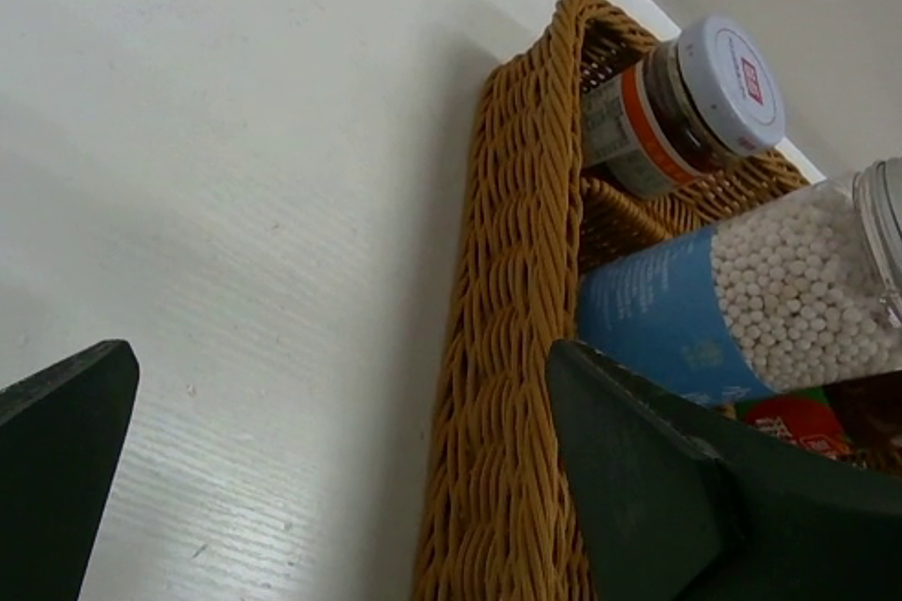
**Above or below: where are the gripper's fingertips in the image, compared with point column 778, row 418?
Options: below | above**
above

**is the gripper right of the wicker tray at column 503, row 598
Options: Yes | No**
No

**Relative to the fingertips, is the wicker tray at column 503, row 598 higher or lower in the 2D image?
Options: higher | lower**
lower

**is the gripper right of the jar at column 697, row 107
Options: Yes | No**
No

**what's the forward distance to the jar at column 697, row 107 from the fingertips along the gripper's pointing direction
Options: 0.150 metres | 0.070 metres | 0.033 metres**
0.150 metres

